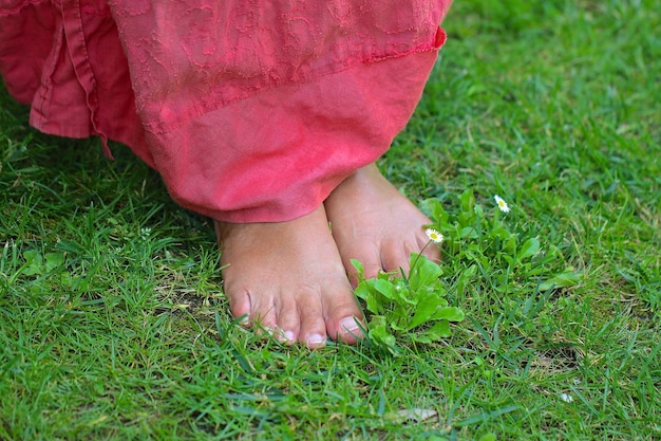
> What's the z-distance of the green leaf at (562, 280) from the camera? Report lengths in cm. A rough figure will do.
91 centimetres
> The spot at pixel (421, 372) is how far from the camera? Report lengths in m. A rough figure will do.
0.84 metres
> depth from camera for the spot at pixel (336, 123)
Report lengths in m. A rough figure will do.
0.86 metres
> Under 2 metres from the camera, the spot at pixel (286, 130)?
yes
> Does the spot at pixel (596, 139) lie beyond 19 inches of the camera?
yes
